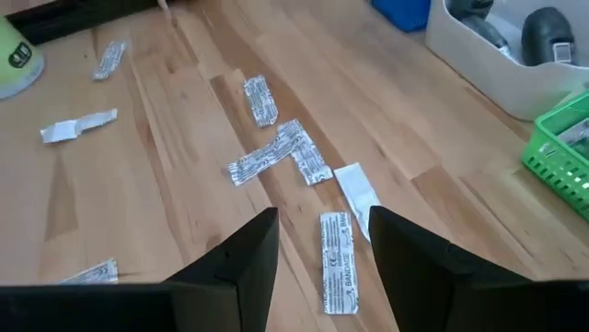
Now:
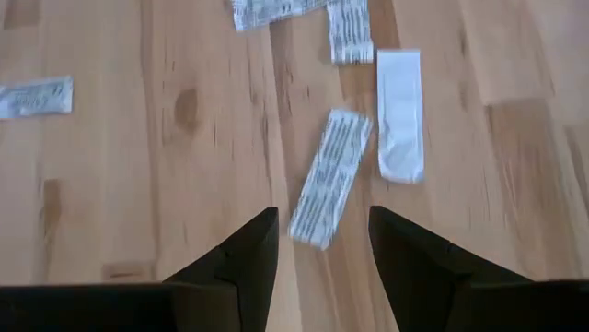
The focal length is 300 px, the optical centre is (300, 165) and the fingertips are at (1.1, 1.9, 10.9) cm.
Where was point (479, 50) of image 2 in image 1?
[391, 152]
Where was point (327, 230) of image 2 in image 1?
[352, 299]
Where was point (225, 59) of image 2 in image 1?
[234, 206]
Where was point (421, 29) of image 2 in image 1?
[354, 151]
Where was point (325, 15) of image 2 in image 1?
[292, 159]
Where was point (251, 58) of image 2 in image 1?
[252, 199]
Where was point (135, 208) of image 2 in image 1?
out of view
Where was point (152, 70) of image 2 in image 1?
[180, 231]
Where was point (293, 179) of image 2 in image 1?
[312, 270]
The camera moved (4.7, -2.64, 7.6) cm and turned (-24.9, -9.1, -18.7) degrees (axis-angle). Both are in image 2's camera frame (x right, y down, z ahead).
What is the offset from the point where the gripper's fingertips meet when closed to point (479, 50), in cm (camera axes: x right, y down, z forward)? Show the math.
Match in image 1: (391, 152)
Lens distortion: small
Corrected for the turn = (391, 152) rotated by (24.9, 9.1, 18.7) degrees = (481, 52)
Shift in x = 481 - 479 = 2 px, too small to triangulate
Depth ≈ 19.6 cm
Right of the camera ≈ 11.9 cm
Down from the camera ≈ -7.6 cm
From the fingertips = (right, down, depth) - fingertips = (11.9, -7.6, 19.6) - (1.1, 1.9, 10.9) = (10.8, -9.5, 8.7) cm
Between the fingers? no
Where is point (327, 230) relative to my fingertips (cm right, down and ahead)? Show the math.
Match in image 1: (352, 299)
Lens distortion: small
Corrected for the turn = (352, 299) rotated by (24.9, 9.1, 18.7) degrees = (372, 180)
Shift in y = 180 - 230 = -50 px
Pixels from centre = 180 - 165 = 15 px
Depth = (focal length × move down - pixels from centre × move ahead) / shift = (300 × (-2.64) - 15 × 7.6) / (-50) = (-792 - 114) / (-50) = -906 / (-50) = 18.1 cm
Right of the camera = (x - centre x) × depth / focal length = (327 - 300) × 18.1 / 300 = 1.6 cm
Down from the camera = (y - centre y) × depth / focal length = (230 - 165) × 18.1 / 300 = 3.9 cm
From the fingertips = (right, down, depth) - fingertips = (1.6, 3.9, 18.1) - (1.1, 1.9, 10.9) = (0.5, 2.0, 7.2) cm
Between the fingers? no
